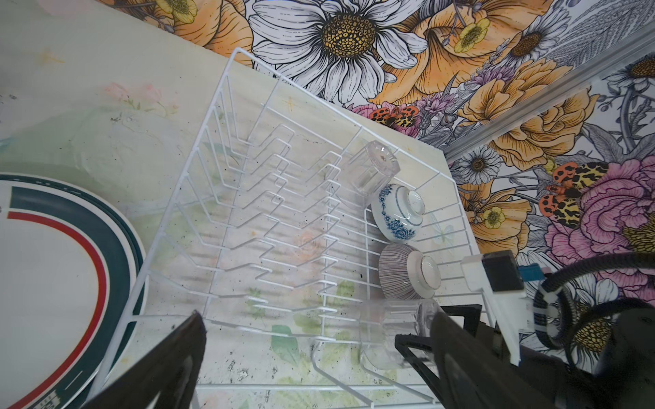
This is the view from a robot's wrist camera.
**Question:** Want to know: the small blue-patterned white bowl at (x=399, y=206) or the plate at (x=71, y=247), nearer the gripper tips? Reply in plain English.
**Answer:** The plate is nearest.

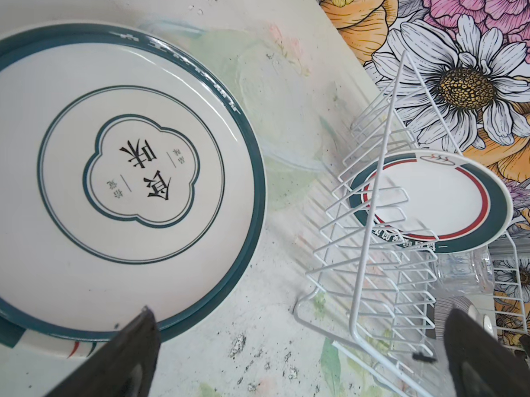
**Question:** Want to know: the plate at (x=87, y=142) or the dish rack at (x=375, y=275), nearer the gripper tips? Reply in plain English.
**Answer:** The plate is nearest.

